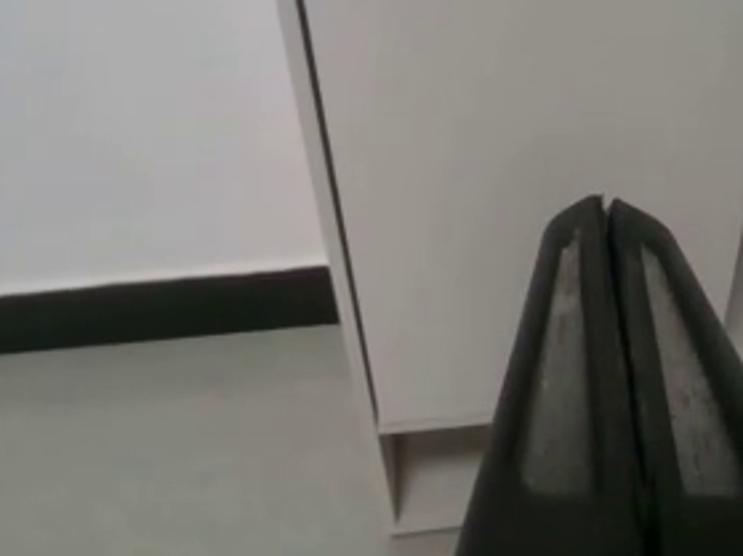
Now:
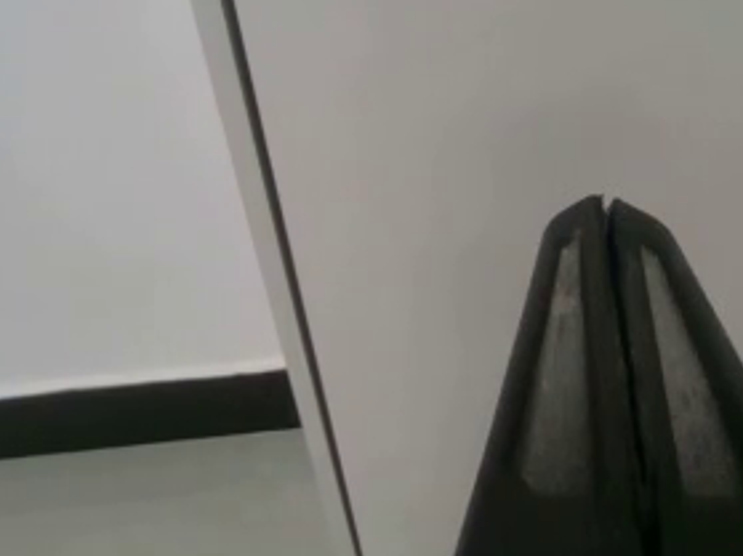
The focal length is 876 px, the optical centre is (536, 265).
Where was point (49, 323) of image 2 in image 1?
[101, 220]
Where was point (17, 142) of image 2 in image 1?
[82, 51]
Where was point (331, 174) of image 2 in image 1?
[363, 10]
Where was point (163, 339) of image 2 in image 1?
[199, 237]
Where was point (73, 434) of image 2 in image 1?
[117, 326]
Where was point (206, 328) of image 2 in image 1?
[236, 228]
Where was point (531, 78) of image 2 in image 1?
out of view
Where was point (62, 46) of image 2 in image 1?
out of view
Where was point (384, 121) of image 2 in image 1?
out of view
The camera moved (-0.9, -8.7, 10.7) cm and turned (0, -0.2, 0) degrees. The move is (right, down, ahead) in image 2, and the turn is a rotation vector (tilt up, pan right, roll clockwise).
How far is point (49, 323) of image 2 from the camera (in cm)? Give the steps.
In image 1: (101, 220)
Lens distortion: small
Corrected for the turn = (101, 220) rotated by (0, 0.2, 0) degrees = (105, 220)
Parallax in y = 220 - 323 = -103 px
Pixels from centre = 220 - 265 = -45 px
Depth = (focal length * move down - pixels from centre * move ahead) / parallax = (876 * (-8.7) - (-45) * 10.7) / (-103) = (-7621.2 - (-481.5)) / (-103) = -7139.7 / (-103) = 69.3 cm
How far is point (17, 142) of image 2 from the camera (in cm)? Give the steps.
In image 1: (82, 51)
Lens distortion: small
Corrected for the turn = (82, 51) rotated by (0, 0.2, 0) degrees = (86, 51)
Parallax in y = 51 - 142 = -91 px
Pixels from centre = 51 - 265 = -214 px
Depth = (focal length * move down - pixels from centre * move ahead) / parallax = (876 * (-8.7) - (-214) * 10.7) / (-91) = (-7621.2 - (-2289.8)) / (-91) = -5331.4 / (-91) = 58.6 cm
